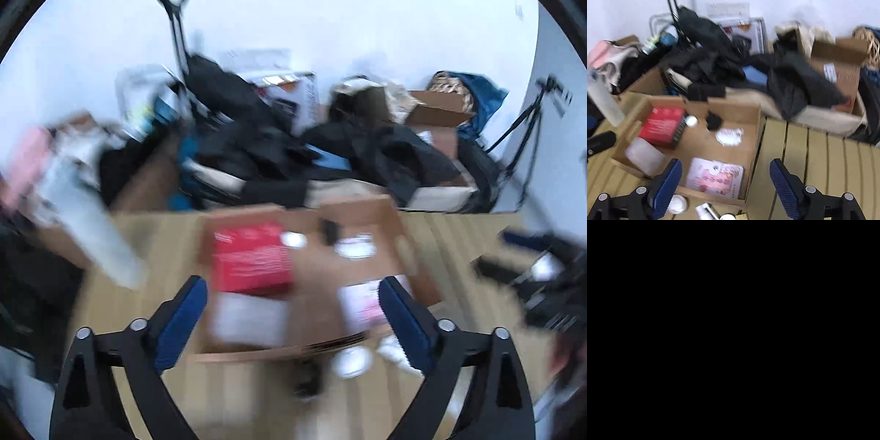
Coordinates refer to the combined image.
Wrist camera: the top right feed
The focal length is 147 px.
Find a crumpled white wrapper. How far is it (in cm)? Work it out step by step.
Location: (730, 136)
Edge pixels: (716, 137), (742, 137)
Span in pixels = 742 - 716 = 26 px
Real span ≈ 6.1 cm
Distance = focal length · real span / span in pixels = 147 · 6.1 / 26 = 34.5 cm
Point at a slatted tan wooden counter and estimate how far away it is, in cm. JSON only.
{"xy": [835, 162], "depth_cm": 26.6}
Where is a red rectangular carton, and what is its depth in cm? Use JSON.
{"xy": [662, 124], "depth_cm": 33.7}
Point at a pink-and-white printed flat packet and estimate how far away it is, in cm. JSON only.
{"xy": [715, 178], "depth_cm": 26.0}
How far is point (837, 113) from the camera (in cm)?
32.9
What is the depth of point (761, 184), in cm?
26.5
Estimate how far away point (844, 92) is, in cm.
37.3
